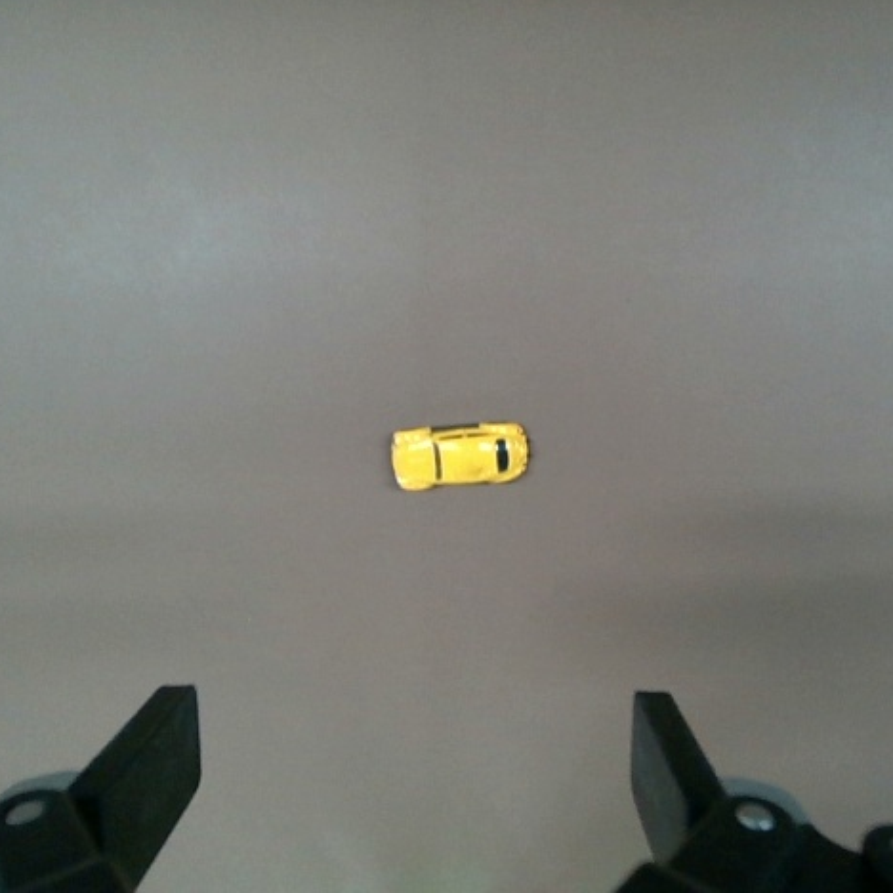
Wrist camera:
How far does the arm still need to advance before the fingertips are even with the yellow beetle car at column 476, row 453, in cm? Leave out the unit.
40.1
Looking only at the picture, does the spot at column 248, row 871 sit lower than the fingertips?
yes
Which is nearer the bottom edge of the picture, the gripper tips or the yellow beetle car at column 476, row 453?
the gripper tips
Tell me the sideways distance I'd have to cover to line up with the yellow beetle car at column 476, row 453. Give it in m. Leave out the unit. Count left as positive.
-0.019
